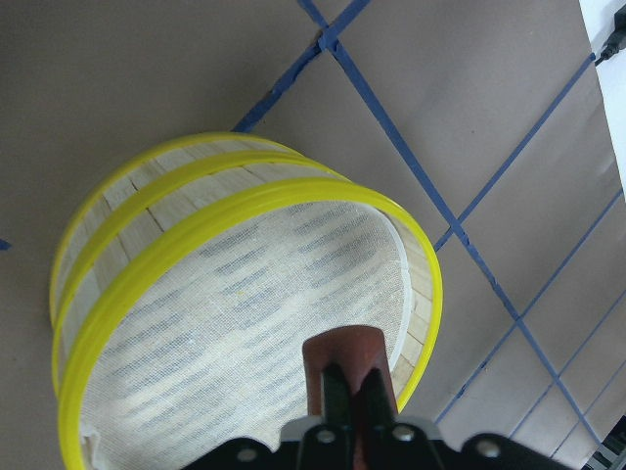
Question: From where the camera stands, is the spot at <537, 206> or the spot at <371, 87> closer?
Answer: the spot at <371, 87>

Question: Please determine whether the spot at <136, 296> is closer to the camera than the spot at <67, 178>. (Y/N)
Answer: Y

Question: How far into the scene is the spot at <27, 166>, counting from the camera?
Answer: roughly 25.9cm

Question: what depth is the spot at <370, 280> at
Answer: roughly 31.8cm

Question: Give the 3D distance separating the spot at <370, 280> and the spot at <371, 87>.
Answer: roughly 15.2cm

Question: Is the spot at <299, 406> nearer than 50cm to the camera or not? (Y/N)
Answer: Y

